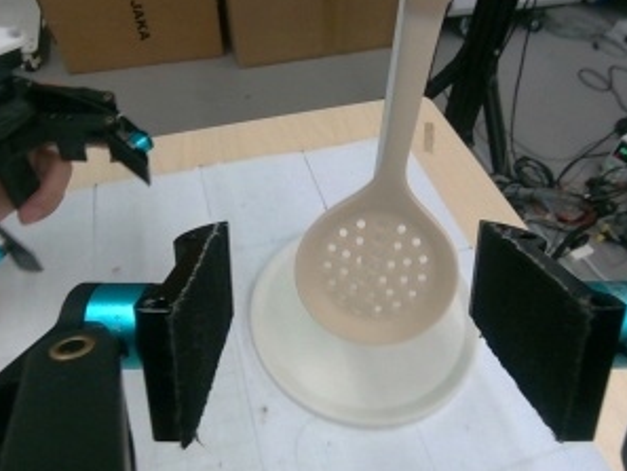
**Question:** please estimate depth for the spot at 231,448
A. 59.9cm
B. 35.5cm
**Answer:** B

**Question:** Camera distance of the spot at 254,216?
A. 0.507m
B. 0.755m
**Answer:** A

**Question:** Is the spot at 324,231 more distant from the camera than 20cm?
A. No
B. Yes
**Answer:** B

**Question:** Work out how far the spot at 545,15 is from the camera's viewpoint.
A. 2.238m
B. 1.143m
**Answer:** A

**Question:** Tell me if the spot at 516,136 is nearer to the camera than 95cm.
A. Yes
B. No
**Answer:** B

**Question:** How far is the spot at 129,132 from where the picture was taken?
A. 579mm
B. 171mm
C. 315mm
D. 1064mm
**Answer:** C

